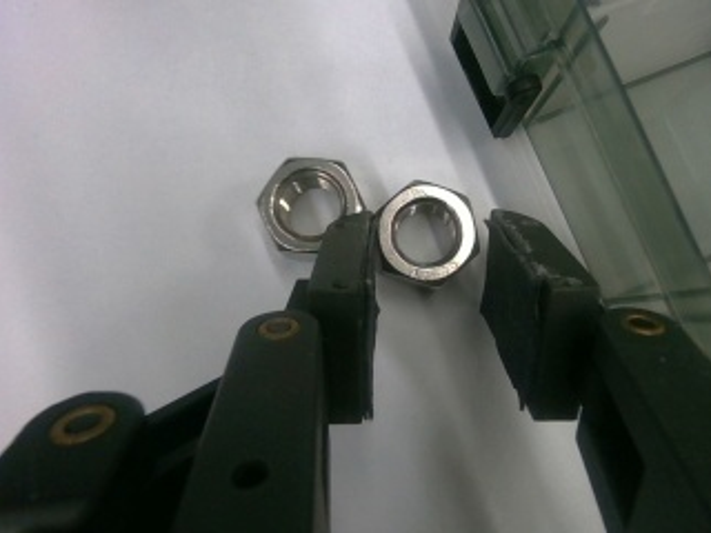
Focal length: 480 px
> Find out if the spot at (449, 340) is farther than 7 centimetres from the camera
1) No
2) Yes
2
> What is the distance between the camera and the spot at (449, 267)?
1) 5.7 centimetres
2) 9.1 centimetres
2
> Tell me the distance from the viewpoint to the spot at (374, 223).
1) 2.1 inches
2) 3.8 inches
2
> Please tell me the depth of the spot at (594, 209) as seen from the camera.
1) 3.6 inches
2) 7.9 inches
1
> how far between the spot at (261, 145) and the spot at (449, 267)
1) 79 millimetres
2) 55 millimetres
2
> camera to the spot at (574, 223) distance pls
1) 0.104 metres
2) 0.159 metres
1
